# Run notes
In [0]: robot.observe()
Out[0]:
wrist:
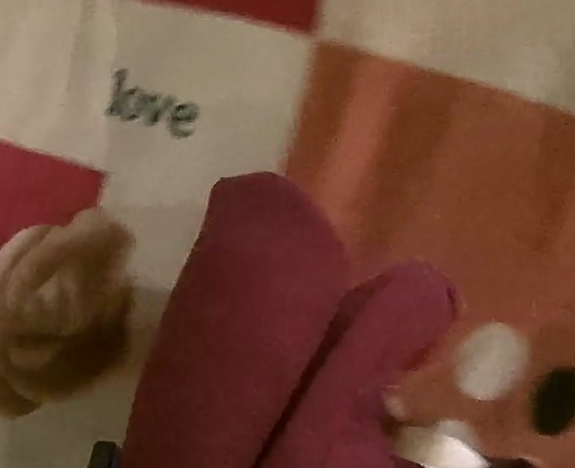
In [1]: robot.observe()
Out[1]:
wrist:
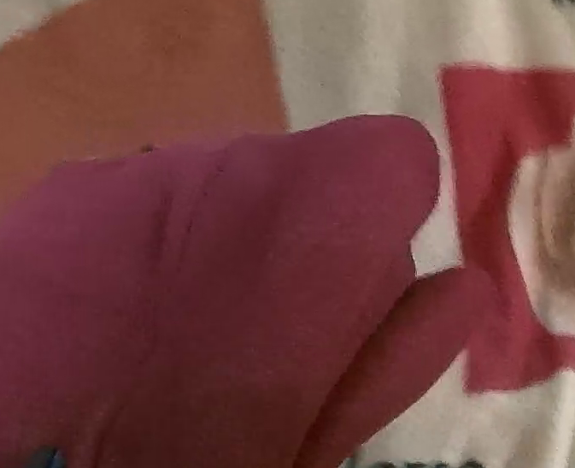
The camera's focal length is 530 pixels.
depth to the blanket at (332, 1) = 25cm.
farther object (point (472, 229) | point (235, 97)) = Point (235, 97).
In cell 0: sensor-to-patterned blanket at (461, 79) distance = 21cm.
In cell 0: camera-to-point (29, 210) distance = 29cm.
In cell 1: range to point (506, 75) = 23cm.
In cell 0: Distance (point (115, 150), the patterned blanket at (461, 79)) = 18cm.
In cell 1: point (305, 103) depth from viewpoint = 26cm.
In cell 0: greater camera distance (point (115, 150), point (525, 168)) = Point (115, 150).
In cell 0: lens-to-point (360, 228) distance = 25cm.
